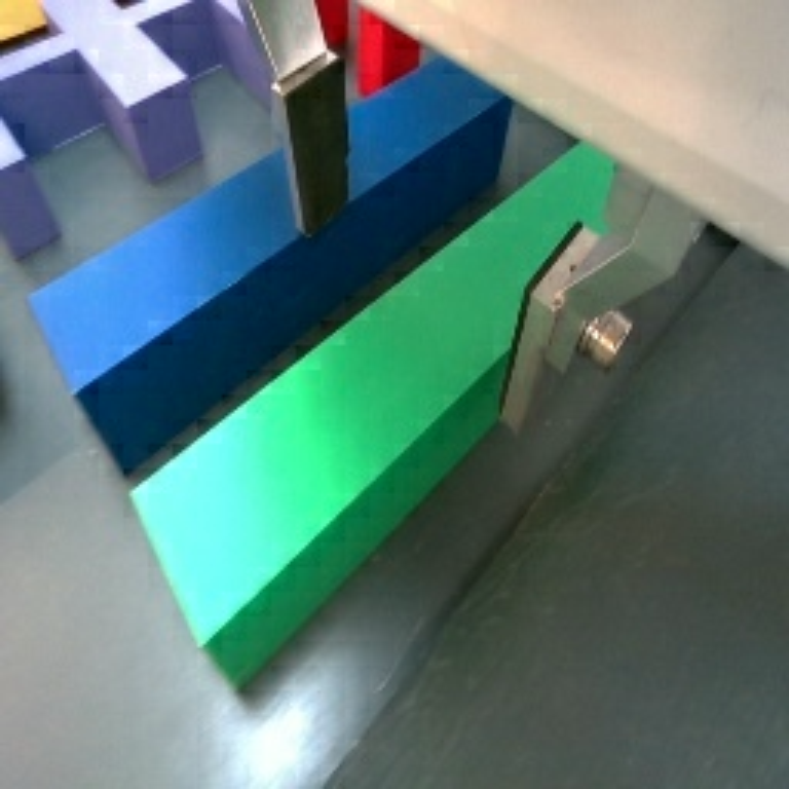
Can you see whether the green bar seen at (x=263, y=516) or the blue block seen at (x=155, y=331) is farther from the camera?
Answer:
The blue block.
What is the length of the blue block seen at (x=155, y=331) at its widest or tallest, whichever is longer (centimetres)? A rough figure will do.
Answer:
~19 cm.
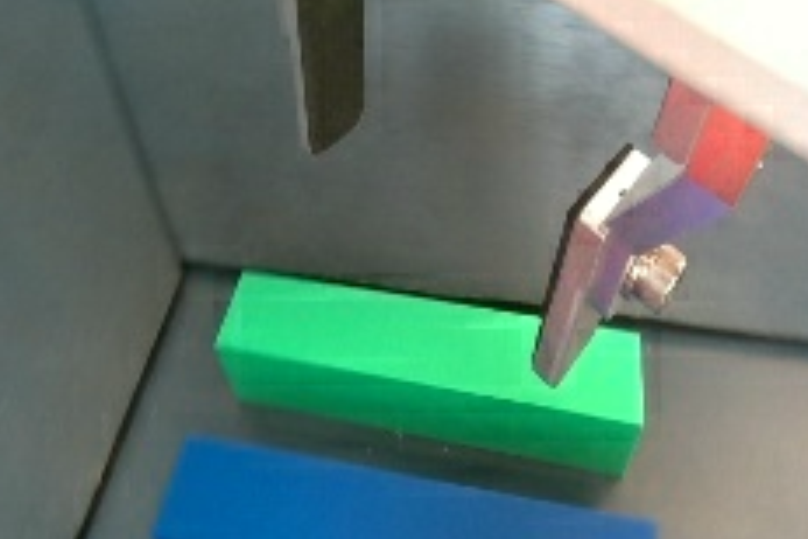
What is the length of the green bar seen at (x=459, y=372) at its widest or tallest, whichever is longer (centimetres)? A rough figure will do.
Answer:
~20 cm.
